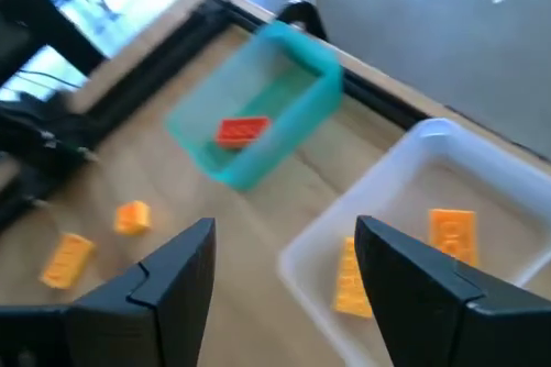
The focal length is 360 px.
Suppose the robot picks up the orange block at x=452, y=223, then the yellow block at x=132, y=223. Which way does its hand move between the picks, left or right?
Left.

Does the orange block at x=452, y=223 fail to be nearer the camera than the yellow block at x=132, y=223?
No.

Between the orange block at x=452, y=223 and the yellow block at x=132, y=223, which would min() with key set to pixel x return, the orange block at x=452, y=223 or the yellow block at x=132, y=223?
The yellow block.

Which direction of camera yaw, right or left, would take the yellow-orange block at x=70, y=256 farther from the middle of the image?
Right.

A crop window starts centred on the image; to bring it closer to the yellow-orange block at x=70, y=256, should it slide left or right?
Left.

